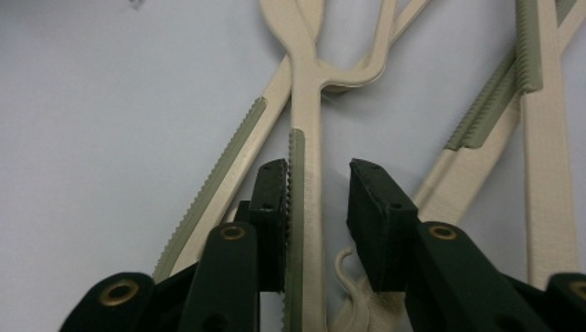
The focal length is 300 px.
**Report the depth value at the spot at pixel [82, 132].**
The spot at pixel [82, 132] sits about 0.140 m away.

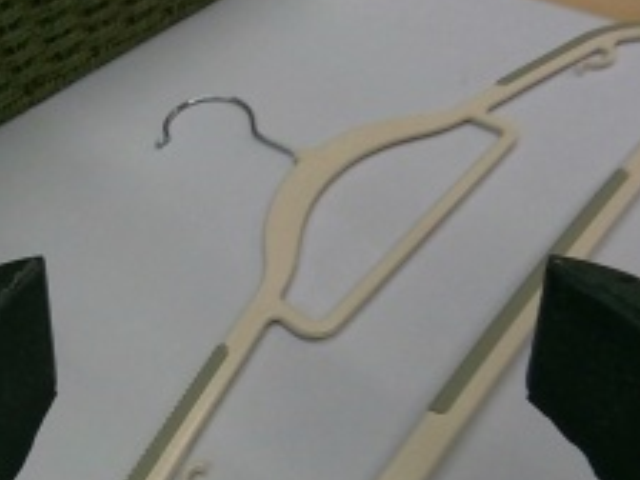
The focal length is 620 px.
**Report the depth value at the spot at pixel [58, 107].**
The spot at pixel [58, 107] sits about 0.333 m away.

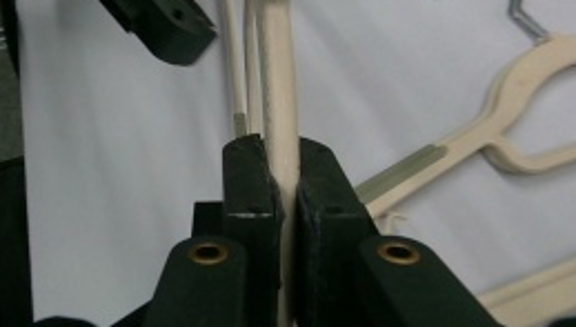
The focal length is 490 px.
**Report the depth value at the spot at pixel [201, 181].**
The spot at pixel [201, 181] sits about 0.236 m away.

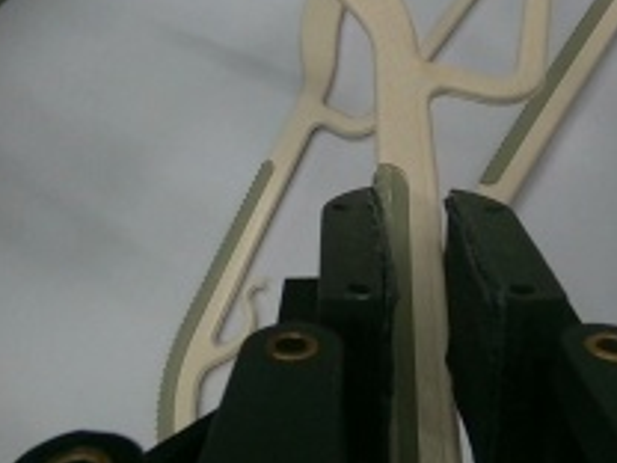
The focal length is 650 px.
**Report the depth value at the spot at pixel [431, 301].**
The spot at pixel [431, 301] sits about 0.089 m away.

